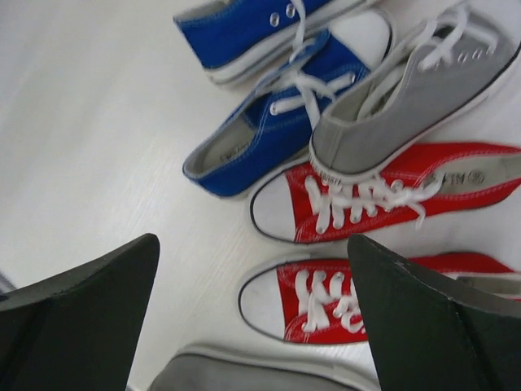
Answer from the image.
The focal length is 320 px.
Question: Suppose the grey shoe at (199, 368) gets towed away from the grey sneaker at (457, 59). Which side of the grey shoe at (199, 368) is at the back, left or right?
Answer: Right.

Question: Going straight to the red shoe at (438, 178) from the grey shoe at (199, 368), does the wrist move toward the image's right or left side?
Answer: Right.

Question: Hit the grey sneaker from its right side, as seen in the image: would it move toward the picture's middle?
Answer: Yes.

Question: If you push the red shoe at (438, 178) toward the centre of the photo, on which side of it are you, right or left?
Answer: Right.

